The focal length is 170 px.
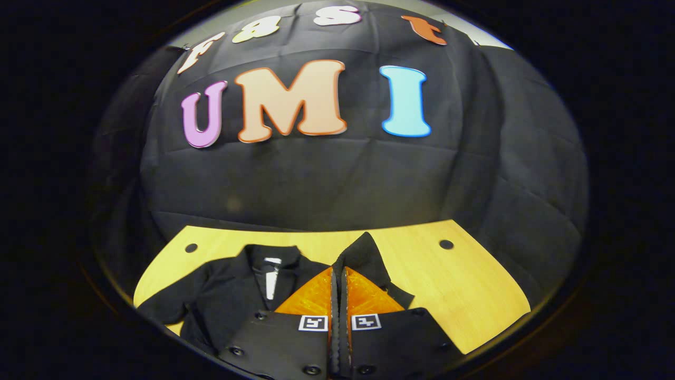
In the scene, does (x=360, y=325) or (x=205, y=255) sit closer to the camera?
(x=360, y=325)

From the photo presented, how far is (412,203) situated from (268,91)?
641 millimetres

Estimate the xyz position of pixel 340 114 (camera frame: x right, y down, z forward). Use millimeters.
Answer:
(23, -313, 456)

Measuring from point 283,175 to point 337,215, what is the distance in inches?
9.19

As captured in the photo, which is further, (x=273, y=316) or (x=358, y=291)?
(x=358, y=291)

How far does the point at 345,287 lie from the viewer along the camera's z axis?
0.353 ft

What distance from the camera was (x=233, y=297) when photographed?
0.869 feet

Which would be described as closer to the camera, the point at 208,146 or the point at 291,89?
the point at 291,89

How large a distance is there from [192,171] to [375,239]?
745 millimetres

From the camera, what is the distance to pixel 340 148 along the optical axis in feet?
1.643

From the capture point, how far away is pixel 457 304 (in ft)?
0.805

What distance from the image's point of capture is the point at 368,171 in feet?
1.722

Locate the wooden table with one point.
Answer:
(474, 295)

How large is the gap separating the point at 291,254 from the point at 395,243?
11.58 inches

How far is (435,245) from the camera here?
45.3cm

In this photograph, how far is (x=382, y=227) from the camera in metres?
0.604

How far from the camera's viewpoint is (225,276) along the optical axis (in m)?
0.313

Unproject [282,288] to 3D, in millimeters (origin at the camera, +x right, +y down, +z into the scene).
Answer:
(-102, 188, 304)
